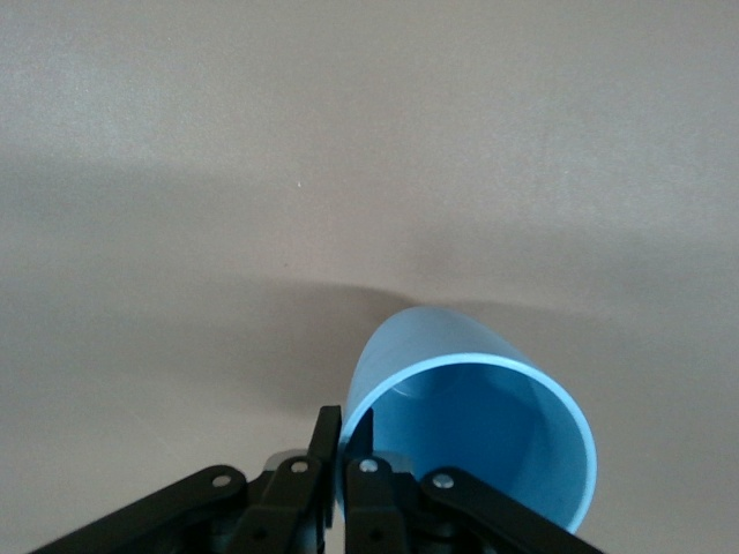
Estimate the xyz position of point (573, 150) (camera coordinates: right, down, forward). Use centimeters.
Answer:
(10.3, -6.7, 22.8)

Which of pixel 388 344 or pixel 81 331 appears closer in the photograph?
pixel 388 344

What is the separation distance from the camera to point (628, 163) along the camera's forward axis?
23.0 cm

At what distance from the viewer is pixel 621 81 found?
0.222m

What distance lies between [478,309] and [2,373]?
0.264 m

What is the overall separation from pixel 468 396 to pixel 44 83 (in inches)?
10.17

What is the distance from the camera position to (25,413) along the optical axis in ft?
0.819

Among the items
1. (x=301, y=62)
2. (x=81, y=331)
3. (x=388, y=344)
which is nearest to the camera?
(x=388, y=344)

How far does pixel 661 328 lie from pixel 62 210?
1.076ft

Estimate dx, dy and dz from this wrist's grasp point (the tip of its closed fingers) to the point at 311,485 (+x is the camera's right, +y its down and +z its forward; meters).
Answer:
(-0.005, -0.011, -0.052)

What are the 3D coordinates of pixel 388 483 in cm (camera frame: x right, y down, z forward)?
(0.4, 5.1, 11.4)

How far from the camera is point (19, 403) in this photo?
0.814 feet

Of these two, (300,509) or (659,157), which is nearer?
(300,509)

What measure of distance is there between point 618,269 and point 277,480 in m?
0.211

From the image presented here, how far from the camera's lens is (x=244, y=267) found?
23.6 cm

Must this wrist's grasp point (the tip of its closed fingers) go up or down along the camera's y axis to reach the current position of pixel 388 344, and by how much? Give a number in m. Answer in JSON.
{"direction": "up", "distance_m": 0.037}

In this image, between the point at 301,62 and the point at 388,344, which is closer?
the point at 388,344

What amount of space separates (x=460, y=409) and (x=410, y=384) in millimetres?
32

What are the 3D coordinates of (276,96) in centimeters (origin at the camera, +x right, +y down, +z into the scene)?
(-4.7, -9.1, 21.8)

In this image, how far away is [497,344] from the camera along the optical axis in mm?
159

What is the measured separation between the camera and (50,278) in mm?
234

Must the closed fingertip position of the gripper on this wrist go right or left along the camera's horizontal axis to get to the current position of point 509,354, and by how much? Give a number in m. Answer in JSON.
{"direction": "right", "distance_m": 0.054}

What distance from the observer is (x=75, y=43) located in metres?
0.210

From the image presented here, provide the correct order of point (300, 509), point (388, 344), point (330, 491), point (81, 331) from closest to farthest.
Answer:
1. point (300, 509)
2. point (330, 491)
3. point (388, 344)
4. point (81, 331)

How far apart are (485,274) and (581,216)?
5.8 cm

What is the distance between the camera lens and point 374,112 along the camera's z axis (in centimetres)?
22.1

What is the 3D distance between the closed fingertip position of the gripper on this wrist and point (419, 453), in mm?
54
